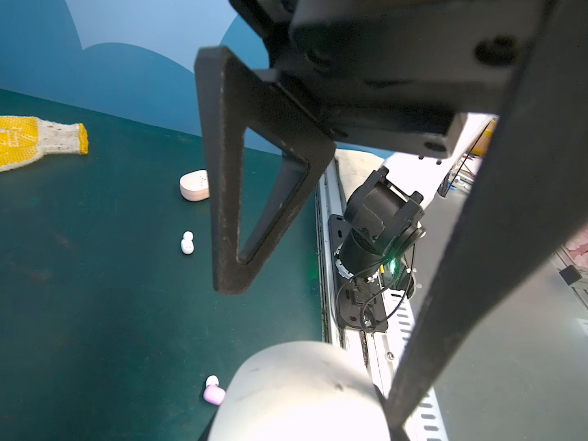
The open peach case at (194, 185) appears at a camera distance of 42.8 centimeters.
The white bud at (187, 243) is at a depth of 36.8 centimeters.
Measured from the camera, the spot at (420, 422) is 29.3 centimeters away.
